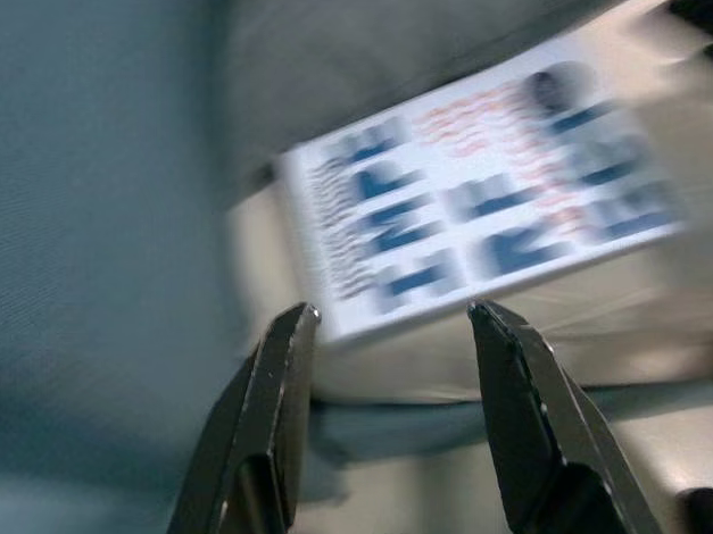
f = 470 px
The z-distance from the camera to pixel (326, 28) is 10.6 inches.
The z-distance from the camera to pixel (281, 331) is 3.6 inches.
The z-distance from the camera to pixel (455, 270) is 9.8 inches.
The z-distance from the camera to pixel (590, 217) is 9.5 inches.
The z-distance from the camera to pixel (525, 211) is 9.8 inches.
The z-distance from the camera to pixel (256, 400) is 3.0 inches.
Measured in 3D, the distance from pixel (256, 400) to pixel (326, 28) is 9.8 inches.
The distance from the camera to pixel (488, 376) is 3.9 inches.
